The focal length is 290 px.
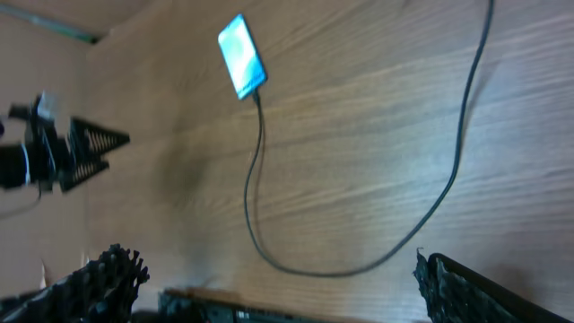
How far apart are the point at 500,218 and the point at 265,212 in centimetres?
34.6

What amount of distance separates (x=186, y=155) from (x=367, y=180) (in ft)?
1.379

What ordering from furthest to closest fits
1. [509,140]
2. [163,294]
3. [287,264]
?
[163,294], [287,264], [509,140]

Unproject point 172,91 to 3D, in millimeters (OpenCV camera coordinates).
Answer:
(-271, -165, 704)

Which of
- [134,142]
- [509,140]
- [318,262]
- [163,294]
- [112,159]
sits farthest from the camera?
[112,159]

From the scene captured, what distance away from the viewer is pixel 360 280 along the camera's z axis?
0.427m

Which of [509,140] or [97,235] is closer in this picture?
[509,140]

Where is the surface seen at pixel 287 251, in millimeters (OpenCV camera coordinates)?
(5, 158, 502)

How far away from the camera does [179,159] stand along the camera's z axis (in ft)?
2.230

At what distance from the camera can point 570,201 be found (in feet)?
0.993

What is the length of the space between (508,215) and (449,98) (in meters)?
0.155

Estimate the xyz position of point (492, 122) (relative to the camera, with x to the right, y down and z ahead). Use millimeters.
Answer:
(248, -45, 343)

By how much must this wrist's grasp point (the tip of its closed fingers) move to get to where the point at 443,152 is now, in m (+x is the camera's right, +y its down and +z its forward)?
(0.205, -0.045, 0.277)

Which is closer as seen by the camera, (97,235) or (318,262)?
(318,262)

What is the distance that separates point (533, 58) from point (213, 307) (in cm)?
62.7

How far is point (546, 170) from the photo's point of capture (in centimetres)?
31.4

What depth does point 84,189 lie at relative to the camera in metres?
0.962

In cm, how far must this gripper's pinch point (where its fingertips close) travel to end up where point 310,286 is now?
41.9

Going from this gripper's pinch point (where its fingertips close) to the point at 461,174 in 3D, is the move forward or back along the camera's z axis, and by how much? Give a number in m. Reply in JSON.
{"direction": "forward", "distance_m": 0.265}

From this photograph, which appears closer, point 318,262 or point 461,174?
point 461,174

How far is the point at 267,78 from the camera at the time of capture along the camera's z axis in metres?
0.538

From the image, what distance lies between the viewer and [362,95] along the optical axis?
0.435 m

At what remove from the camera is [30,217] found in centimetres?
84.1

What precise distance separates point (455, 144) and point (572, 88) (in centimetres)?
12.1

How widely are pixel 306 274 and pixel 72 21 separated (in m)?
1.047

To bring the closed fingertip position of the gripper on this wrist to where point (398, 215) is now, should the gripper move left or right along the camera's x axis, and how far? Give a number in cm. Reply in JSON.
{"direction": "right", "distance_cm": 15.8}

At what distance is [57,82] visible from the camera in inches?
37.41
